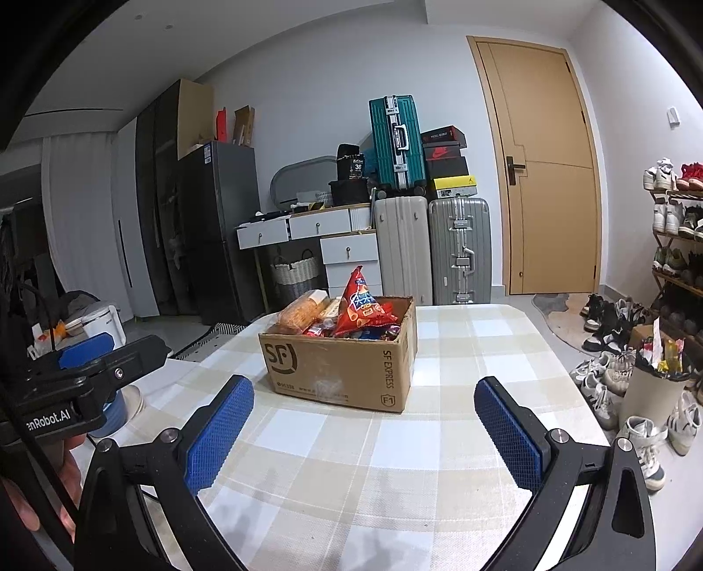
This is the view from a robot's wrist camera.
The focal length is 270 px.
Depth check: which is nearer the camera, the spot at [141, 298] or the spot at [284, 175]? spot at [284, 175]
Depth check: which is nearer the camera, the spot at [410, 489] or the spot at [494, 175]? spot at [410, 489]
Depth check: which is nearer the camera, the spot at [258, 163] or the spot at [319, 332]? spot at [319, 332]
please estimate depth for the spot at [572, 283]
Measure in meters. No need to be exact. 2.1
How distant is the spot at [284, 175] from the spot at [494, 175] in meters? No need to be exact. 1.8
